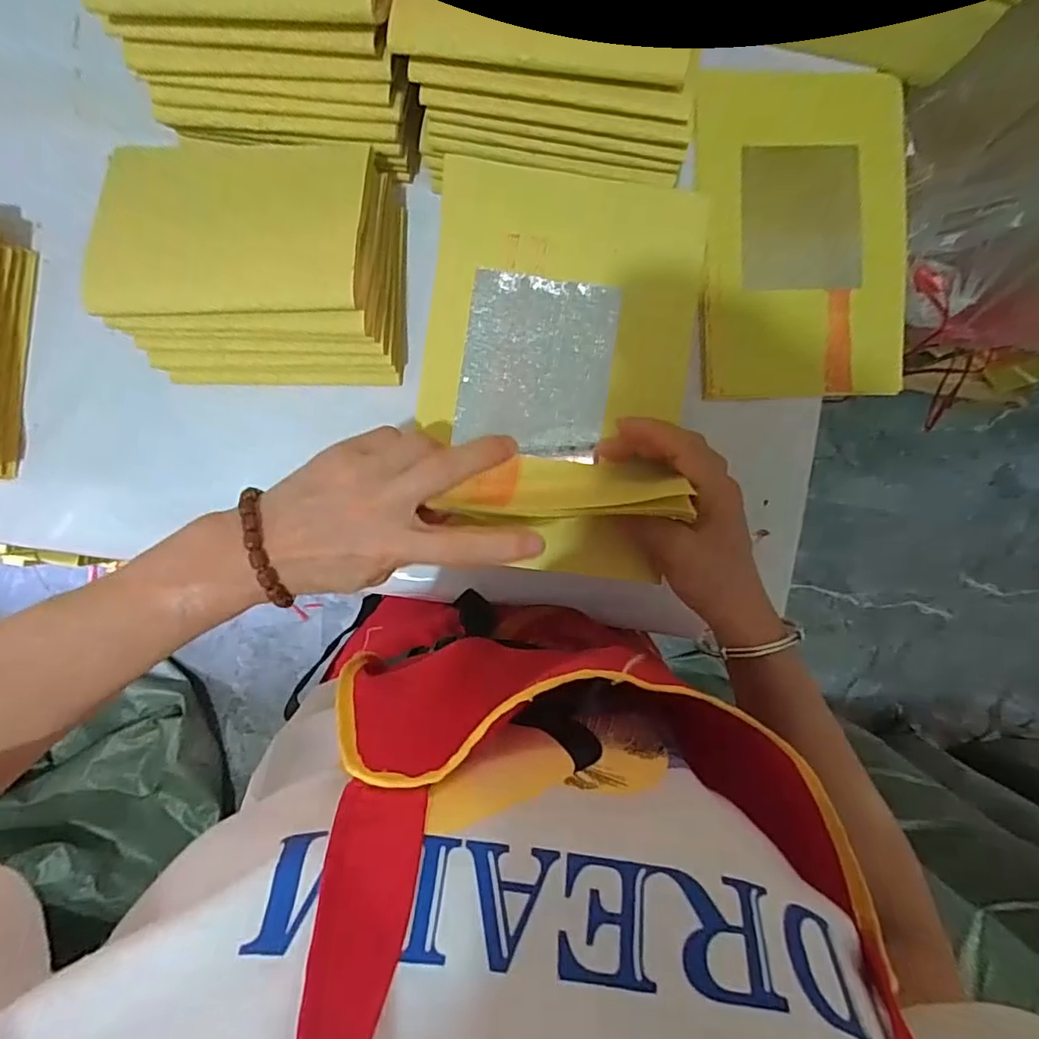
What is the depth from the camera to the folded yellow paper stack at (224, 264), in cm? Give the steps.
Edge pixels: (83, 262), (405, 262)
Real span across the line of sight ~ 20.7 cm
Apparent span = 405 - 83 = 322 px
Focal length ~ 570 px
Depth = focal length * real span / apparent span = 570 * 20.7 / 322 = 36.6 cm
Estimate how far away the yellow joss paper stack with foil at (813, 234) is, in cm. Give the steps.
Edge pixels: (793, 71), (801, 397)
Real span across the line of sight ~ 23.5 cm
Apparent span = sqrt((801 - 793)**2 + (397 - 71)**2) = 326 px
Depth = focal length * real span / apparent span = 570 * 23.5 / 326 = 41.1 cm
